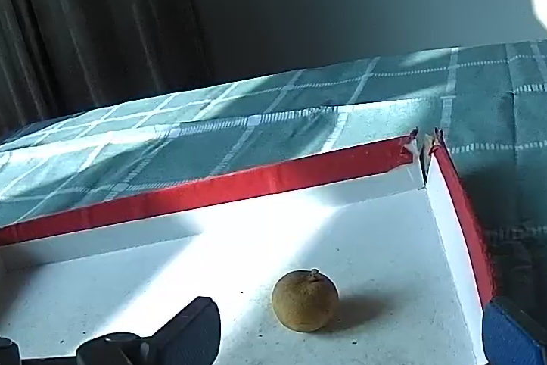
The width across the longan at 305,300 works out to 0.031 metres.
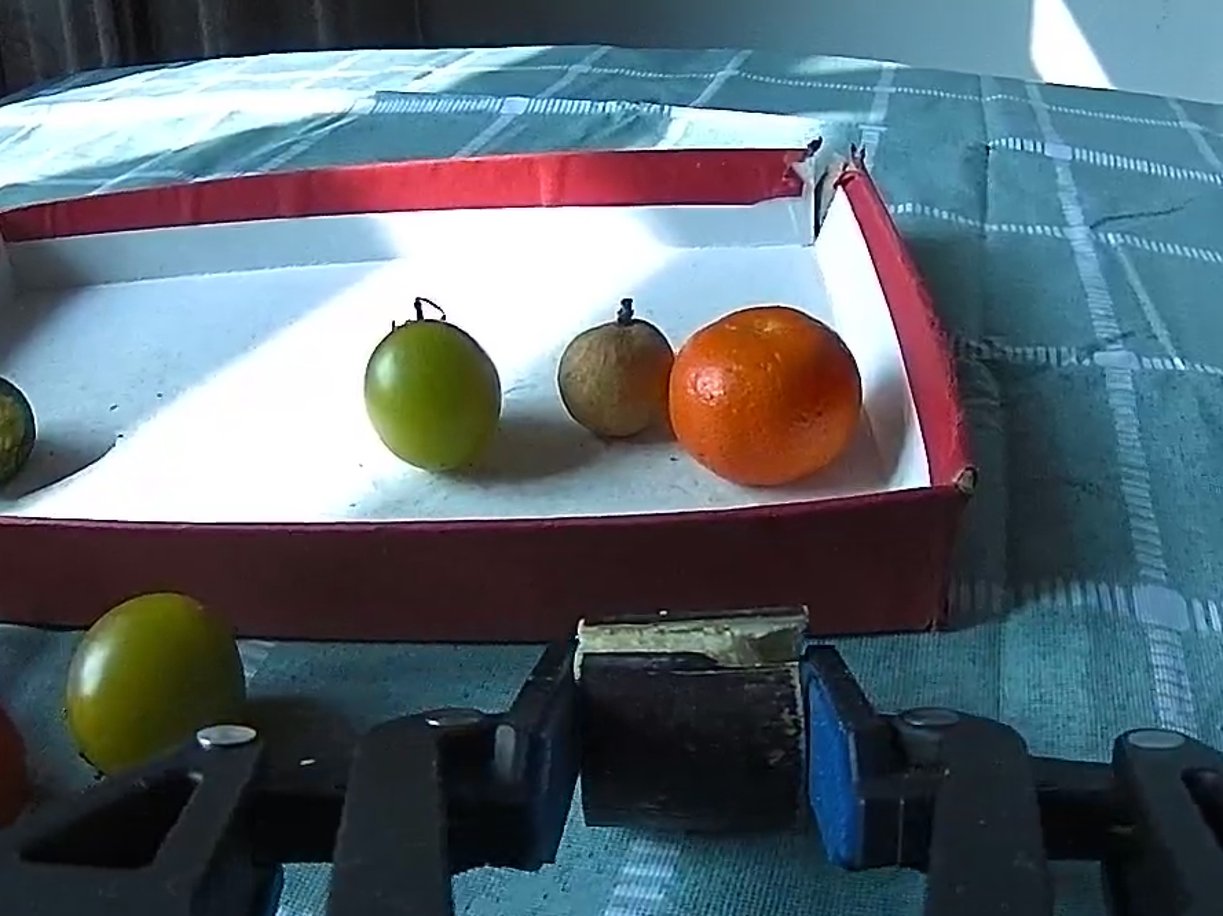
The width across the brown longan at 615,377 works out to 0.030 metres.
